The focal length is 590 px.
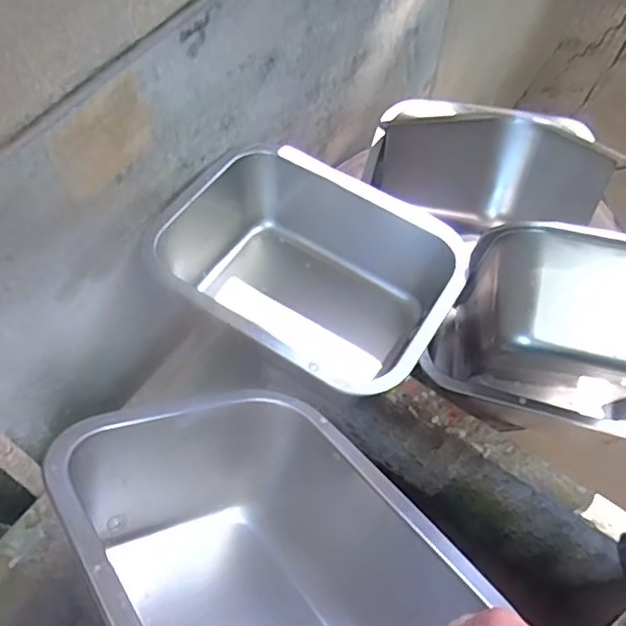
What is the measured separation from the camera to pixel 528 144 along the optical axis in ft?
1.830

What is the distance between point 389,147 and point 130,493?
524 millimetres

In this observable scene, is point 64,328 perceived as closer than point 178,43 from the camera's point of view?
No

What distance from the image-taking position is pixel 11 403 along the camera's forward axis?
1.665 ft

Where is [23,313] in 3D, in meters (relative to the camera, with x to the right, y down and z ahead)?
(-0.227, 0.000, 0.464)

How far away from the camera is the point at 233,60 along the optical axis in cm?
52.7

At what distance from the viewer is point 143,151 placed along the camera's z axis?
488mm

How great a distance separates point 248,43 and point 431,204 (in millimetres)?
257

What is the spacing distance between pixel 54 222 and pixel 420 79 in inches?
28.09

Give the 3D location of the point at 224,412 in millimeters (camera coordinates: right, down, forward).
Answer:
(-64, 71, 424)

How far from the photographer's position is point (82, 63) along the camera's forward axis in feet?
1.284

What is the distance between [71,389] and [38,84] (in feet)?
1.010

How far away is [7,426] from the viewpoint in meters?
0.519

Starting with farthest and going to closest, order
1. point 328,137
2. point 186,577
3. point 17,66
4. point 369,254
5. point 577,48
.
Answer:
point 577,48
point 328,137
point 369,254
point 186,577
point 17,66

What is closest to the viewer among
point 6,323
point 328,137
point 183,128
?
point 6,323

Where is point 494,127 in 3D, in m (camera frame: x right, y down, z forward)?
(0.176, -0.180, 0.573)

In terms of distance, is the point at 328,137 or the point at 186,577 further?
the point at 328,137

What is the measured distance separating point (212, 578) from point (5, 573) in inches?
8.00

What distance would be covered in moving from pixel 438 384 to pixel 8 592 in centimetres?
41.8

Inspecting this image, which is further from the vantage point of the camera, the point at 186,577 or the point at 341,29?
the point at 341,29

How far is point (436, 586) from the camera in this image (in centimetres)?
36.6

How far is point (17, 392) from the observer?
508 mm

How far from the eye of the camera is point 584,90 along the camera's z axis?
81.98 inches
